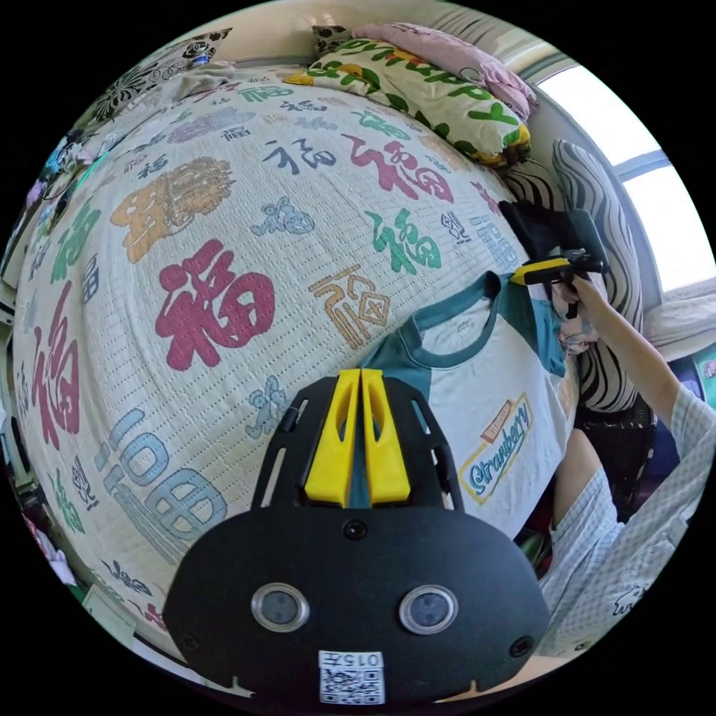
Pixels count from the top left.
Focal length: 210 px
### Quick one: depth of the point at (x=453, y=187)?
~32.2 centimetres

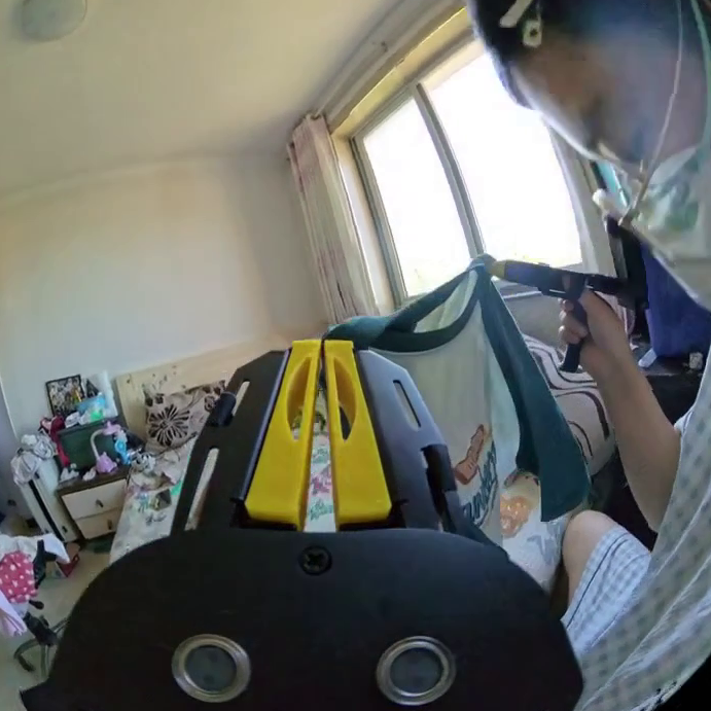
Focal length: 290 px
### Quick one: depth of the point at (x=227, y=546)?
~4.7 centimetres

